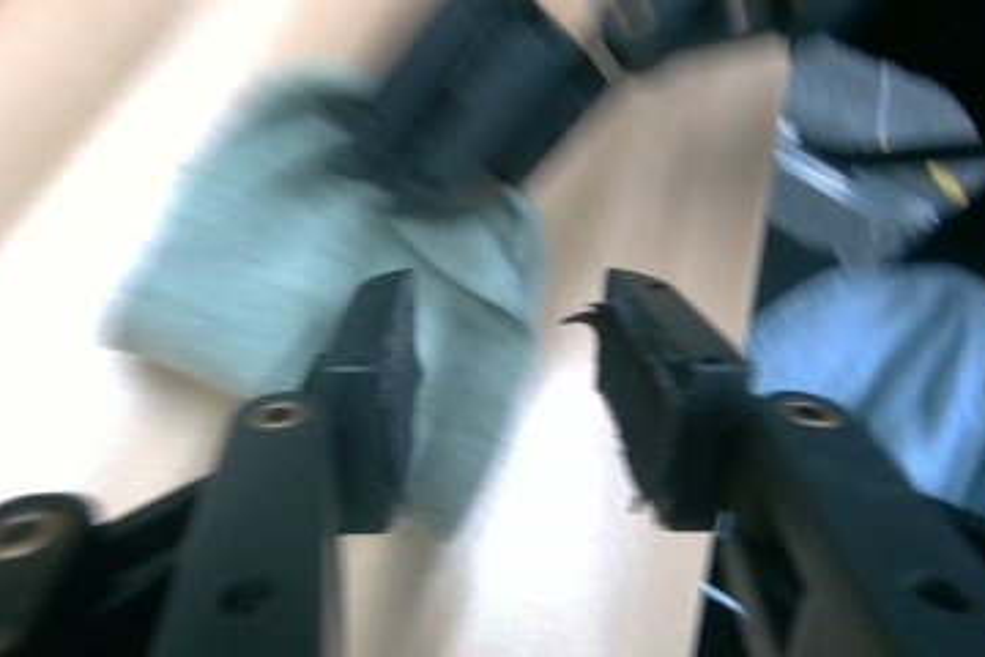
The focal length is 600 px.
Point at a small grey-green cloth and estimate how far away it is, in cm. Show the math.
Position in the image: (280, 231)
Endpoints: (182, 177), (525, 377)
Apparent span = sqrt((525 - 182)^2 + (377 - 177)^2) = 397 px
Real span: about 9.7 cm
Depth = focal length * real span / apparent span = 600 * 9.7 / 397 = 14.7 cm
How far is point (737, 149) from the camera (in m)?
0.21
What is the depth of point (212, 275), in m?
0.12
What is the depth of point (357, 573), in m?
0.13
